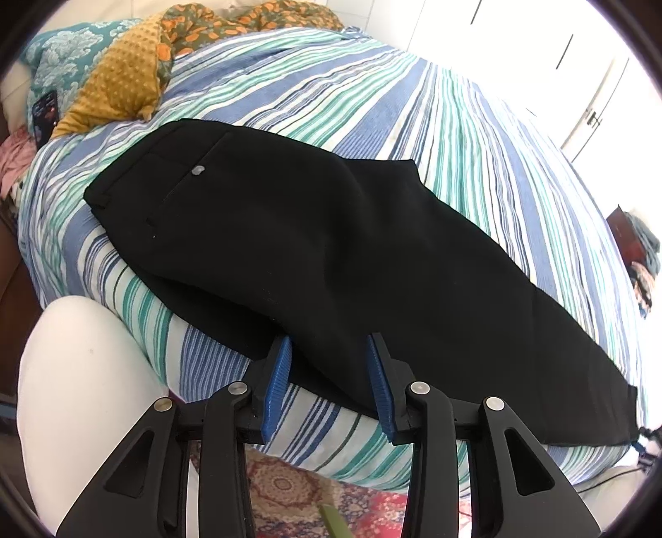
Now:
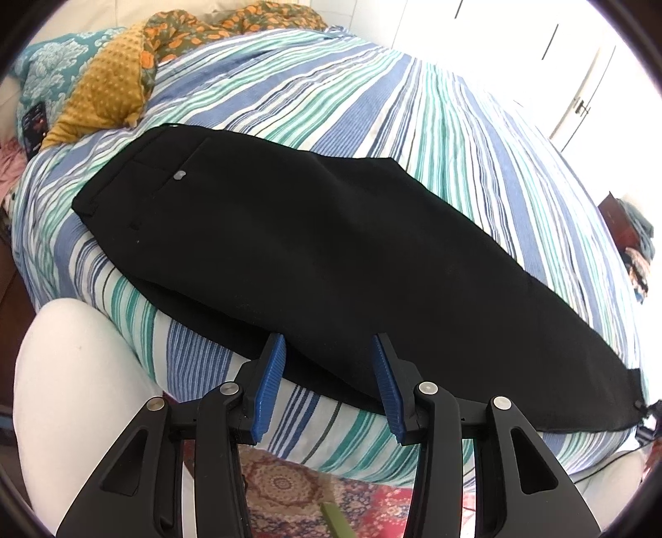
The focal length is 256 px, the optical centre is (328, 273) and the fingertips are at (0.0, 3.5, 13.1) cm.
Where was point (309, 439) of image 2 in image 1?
[326, 449]
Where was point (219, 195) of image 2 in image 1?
[240, 193]
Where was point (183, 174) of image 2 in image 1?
[201, 169]
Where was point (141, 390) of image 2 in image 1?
[150, 393]
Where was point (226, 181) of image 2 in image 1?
[248, 180]
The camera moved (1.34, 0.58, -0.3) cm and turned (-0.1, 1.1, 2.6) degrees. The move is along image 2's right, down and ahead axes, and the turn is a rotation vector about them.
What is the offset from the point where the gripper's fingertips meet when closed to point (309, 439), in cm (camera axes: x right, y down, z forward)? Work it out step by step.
Match in image 1: (326, 449)
Lens distortion: too large to triangulate
Estimated depth ≈ 14.0 cm
Right of the camera ≈ -1.2 cm
Down from the camera ≈ 10.8 cm
From the fingertips = (right, down, depth) - fingertips = (-1.2, 10.8, 14.0) - (0.0, 3.5, 13.1) = (-1.2, 7.3, 0.9) cm
If I closed now, would that point be between the fingertips? no
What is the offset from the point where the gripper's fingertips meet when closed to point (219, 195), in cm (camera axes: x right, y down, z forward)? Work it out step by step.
Match in image 1: (240, 193)
Lens distortion: too large to triangulate
Estimated depth ≈ 18.4 cm
Right of the camera ≈ -8.7 cm
Down from the camera ≈ -6.2 cm
From the fingertips = (right, down, depth) - fingertips = (-8.7, -6.2, 18.4) - (0.0, 3.5, 13.1) = (-8.7, -9.7, 5.3) cm
If I closed now, would that point be between the fingertips? no
